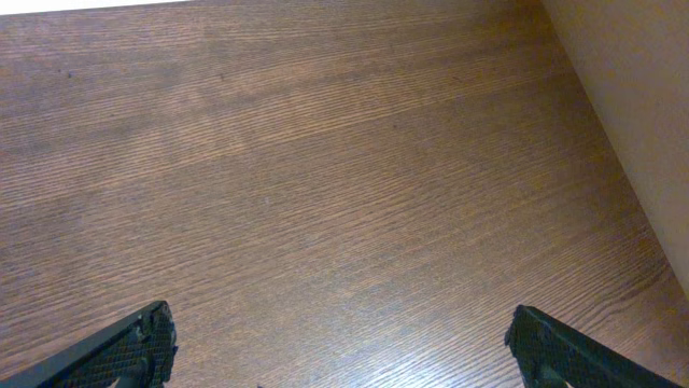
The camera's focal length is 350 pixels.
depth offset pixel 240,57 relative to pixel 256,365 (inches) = 2.3
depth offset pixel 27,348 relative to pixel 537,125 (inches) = -7.4
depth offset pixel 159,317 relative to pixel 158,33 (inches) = -8.0
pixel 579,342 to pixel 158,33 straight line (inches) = 13.4
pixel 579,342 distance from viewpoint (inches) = 2.8
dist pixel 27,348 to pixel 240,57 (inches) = 10.2
